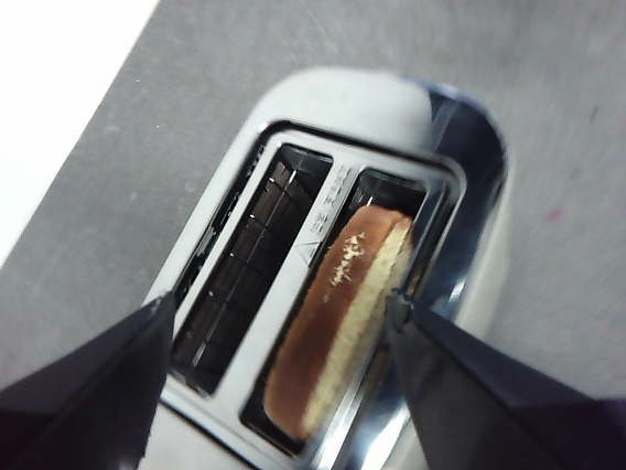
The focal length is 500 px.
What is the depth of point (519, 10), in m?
0.469
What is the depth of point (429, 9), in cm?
51.0
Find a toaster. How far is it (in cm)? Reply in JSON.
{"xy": [337, 139], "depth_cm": 27.7}
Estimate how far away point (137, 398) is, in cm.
10.3
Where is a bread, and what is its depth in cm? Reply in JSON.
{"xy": [337, 320], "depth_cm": 19.8}
